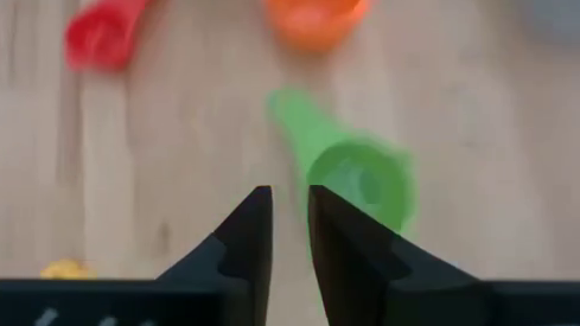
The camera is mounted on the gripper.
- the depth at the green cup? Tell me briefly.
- Its depth is about 11 inches.
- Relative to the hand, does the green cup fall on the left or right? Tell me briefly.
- For the green cup, it's right.
